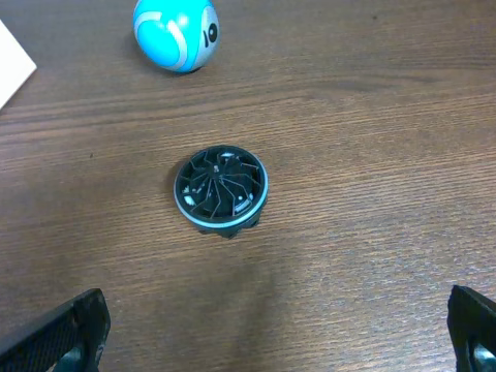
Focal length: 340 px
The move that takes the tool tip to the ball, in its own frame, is 0.06 meters left, 0.07 meters up and 0.17 meters forward.
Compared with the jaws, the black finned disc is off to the left.
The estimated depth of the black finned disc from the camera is 0.18 meters.
